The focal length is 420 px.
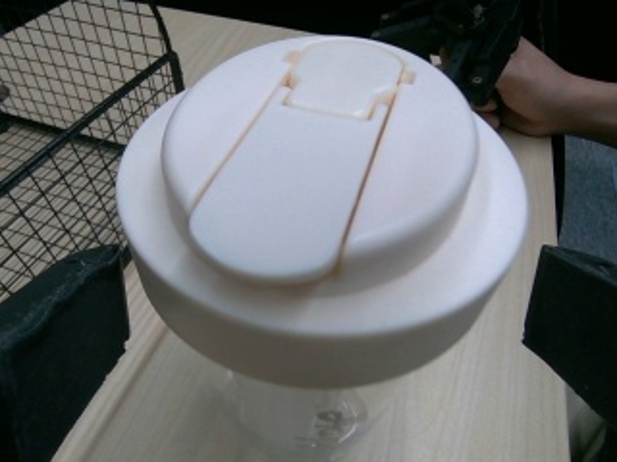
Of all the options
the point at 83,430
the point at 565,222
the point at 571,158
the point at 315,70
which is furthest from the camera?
the point at 571,158

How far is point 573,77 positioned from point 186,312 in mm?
384

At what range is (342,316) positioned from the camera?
0.065 m

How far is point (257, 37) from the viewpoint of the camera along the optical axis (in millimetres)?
492

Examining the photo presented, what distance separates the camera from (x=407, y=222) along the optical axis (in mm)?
67

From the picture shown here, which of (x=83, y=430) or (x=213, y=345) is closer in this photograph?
(x=213, y=345)

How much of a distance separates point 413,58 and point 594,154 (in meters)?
1.596

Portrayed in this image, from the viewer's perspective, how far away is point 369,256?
0.059 m

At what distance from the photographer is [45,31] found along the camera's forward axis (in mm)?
493

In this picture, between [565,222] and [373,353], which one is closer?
[373,353]

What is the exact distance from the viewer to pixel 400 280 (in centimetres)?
7.0

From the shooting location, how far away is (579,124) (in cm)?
35.3

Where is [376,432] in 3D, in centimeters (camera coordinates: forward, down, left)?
(20.8, 10.0, -3.4)

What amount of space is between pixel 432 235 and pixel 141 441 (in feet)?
0.636

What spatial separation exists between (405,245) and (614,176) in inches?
61.95

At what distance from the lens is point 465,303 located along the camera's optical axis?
0.070 metres

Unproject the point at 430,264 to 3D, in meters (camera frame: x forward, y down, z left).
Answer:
(0.073, 0.006, -0.021)

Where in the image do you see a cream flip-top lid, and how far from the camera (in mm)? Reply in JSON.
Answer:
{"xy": [324, 183], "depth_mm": 62}
